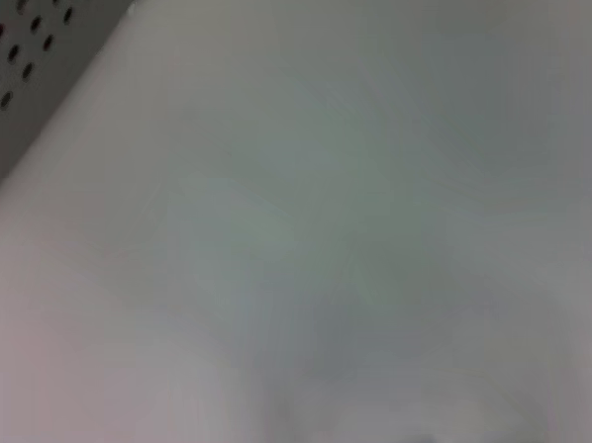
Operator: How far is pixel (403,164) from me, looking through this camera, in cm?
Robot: 21.5 cm
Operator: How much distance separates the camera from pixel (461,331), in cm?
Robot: 20.5 cm
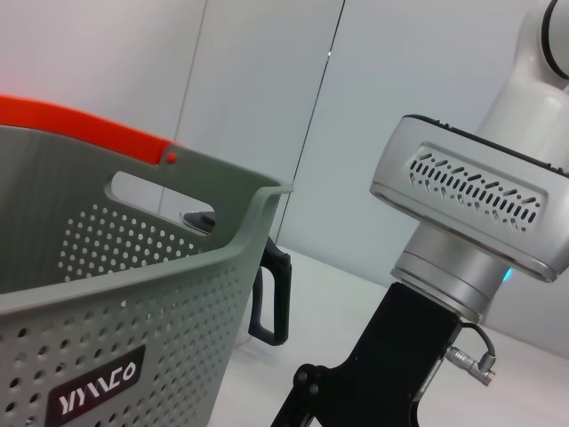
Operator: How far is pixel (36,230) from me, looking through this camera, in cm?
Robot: 47.0 cm
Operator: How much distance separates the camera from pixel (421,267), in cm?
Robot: 30.1 cm
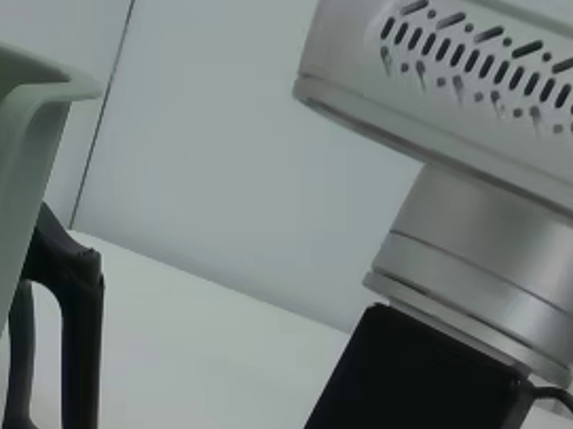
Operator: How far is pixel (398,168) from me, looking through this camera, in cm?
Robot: 90.1 cm
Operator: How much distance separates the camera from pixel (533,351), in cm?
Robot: 31.2 cm
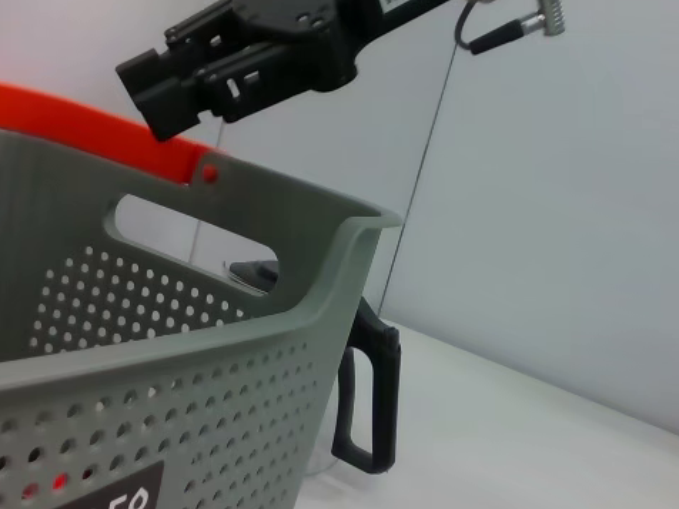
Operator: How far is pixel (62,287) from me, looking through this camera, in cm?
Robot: 48.4 cm
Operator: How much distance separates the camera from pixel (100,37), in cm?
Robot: 53.9 cm
